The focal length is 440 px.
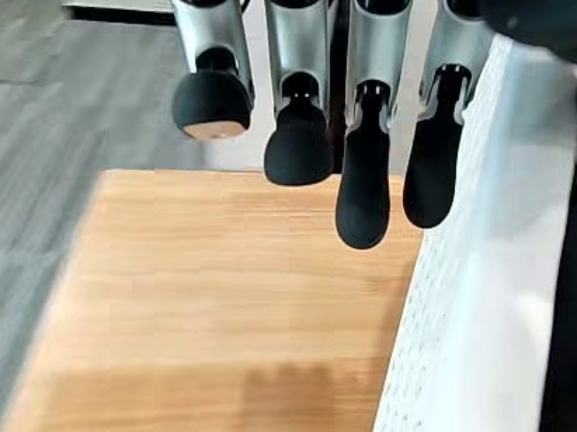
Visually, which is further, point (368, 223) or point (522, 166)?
point (368, 223)

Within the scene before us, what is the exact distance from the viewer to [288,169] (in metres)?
0.11

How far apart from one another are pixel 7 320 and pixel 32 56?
837 mm

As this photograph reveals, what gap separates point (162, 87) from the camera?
4.057 ft

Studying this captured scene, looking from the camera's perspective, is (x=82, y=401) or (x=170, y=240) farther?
(x=170, y=240)

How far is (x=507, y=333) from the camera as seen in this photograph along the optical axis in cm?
8.3

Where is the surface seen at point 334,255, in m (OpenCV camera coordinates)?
(0.035, 0.030, 0.329)

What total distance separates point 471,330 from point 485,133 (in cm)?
4.2

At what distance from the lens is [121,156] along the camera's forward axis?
1.05 meters

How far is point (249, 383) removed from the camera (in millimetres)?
274

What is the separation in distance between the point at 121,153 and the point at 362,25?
1.05 m

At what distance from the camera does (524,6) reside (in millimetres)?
64

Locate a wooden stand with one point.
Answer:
(195, 333)

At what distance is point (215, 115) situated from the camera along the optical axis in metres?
0.09

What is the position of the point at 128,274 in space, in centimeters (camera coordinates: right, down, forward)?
(-11.2, 4.1, 32.6)

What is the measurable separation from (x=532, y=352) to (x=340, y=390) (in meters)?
0.20

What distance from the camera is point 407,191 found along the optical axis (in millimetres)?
100

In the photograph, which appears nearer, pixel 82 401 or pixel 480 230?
pixel 480 230
